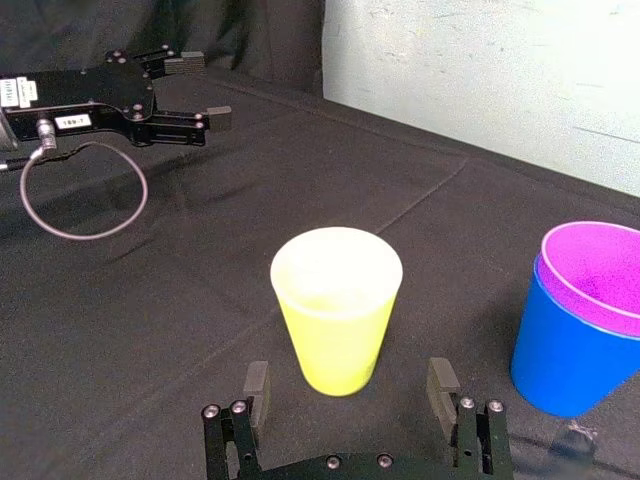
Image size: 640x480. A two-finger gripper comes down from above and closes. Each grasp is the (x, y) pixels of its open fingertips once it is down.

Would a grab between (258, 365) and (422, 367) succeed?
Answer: No

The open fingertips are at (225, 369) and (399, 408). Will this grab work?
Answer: No

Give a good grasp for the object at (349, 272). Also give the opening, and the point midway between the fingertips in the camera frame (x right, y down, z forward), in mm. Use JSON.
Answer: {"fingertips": [[258, 307], [417, 306]], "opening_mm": 85, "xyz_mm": [7, 33, 210]}

